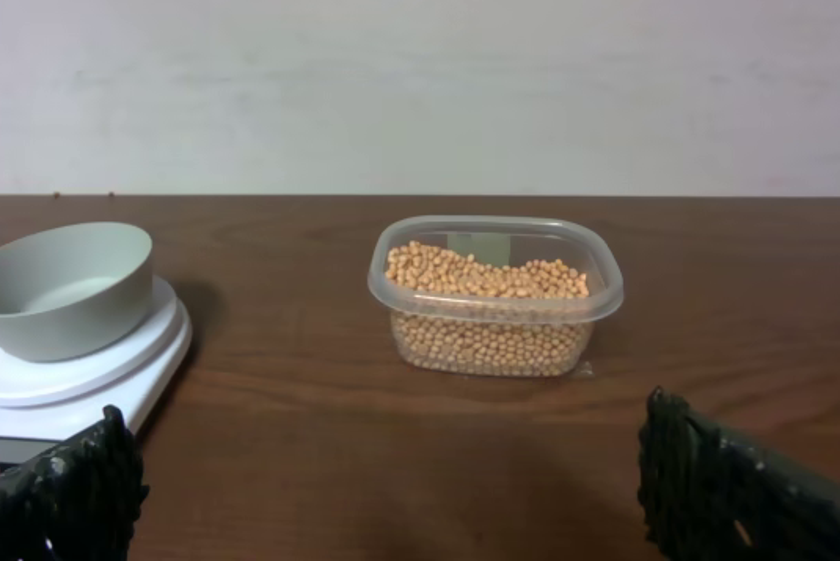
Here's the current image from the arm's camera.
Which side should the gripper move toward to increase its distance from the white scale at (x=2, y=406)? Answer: right
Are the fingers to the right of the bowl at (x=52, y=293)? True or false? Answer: True.
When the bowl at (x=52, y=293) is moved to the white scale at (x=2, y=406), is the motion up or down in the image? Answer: down
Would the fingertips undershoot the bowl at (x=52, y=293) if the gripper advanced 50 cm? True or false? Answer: False.
